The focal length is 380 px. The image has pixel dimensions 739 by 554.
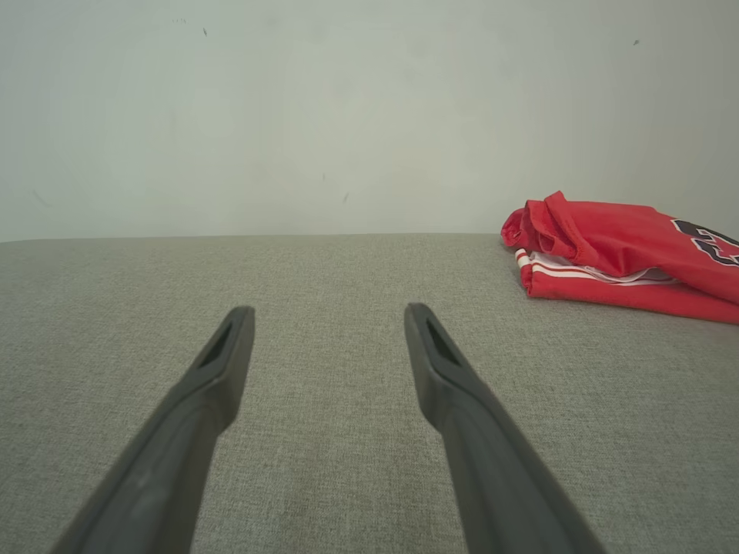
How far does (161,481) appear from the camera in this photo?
0.191ft

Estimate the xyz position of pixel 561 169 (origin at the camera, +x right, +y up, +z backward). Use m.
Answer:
(0.270, 0.152, -0.550)

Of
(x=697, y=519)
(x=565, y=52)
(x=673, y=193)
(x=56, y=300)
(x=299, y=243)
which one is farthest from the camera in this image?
(x=673, y=193)

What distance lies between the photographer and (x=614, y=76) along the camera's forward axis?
1.602ft

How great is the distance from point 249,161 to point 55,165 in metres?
0.351

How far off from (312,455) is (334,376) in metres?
0.054

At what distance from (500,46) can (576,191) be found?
22.9 cm

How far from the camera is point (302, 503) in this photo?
6.94 inches

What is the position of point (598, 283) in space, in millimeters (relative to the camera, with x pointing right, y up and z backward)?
(180, -5, -309)

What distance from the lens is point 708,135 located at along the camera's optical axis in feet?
1.662

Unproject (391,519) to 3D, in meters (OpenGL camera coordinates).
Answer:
(0.010, -0.110, -0.171)

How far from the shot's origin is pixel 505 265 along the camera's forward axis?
373 mm

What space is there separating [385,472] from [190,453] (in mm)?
144

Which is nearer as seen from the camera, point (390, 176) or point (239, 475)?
point (239, 475)

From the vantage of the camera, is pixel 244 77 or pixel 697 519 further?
pixel 244 77

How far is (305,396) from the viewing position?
226mm

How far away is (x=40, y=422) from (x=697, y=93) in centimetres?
74.5

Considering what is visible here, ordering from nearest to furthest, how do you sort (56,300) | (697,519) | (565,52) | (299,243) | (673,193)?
(697,519), (56,300), (299,243), (565,52), (673,193)

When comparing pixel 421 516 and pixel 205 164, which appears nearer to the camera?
pixel 421 516

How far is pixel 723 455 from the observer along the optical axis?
7.68 inches

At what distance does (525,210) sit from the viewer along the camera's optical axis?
412 millimetres

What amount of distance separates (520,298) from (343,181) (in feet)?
1.155

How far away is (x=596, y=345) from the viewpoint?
26.7cm
